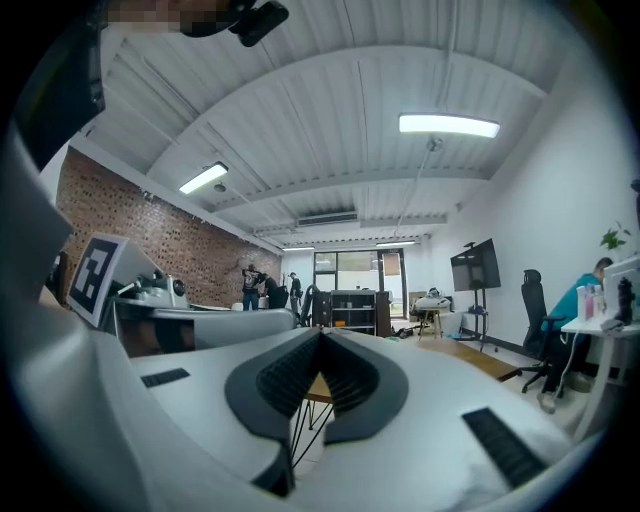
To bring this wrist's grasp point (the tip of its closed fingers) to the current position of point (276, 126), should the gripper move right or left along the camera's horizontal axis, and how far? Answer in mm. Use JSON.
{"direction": "left", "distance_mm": 514}

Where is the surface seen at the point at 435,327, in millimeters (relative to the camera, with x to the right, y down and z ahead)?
(2542, 1604, 2610)

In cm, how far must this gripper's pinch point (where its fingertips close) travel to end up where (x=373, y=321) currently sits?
286.9

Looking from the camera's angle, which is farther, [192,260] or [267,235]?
[267,235]

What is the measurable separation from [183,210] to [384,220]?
4.909m

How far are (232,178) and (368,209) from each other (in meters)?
2.972

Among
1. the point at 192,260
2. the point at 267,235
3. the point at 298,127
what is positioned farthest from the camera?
the point at 267,235

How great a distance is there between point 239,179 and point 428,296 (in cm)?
466.0

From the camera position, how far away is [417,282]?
171.95 inches

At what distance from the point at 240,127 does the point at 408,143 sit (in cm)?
225.4

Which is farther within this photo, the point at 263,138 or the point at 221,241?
the point at 221,241

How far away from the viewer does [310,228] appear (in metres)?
3.831

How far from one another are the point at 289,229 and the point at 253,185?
1.674m

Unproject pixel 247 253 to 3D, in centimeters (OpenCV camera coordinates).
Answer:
(-219.2, -1.0, 441.4)

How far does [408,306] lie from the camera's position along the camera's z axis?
4137 mm

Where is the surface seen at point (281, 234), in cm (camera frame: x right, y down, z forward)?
(-107.3, -56.1, 428.6)

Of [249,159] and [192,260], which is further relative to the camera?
[192,260]

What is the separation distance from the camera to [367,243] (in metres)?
4.828

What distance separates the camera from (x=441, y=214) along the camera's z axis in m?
3.359

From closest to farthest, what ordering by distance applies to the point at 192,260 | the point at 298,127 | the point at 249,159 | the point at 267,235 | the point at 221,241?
the point at 298,127, the point at 249,159, the point at 192,260, the point at 221,241, the point at 267,235

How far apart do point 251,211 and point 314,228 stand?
1.627 metres

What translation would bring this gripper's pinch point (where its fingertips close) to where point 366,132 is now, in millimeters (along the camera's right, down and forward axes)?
(621, -1609, 1475)

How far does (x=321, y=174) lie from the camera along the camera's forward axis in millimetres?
2383

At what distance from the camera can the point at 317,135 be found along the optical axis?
1666 mm

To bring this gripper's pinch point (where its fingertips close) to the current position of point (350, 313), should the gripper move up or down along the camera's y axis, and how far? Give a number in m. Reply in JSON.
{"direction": "down", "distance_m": 1.033}

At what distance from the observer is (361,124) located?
1.481 m

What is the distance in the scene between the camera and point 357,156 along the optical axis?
78.07 inches
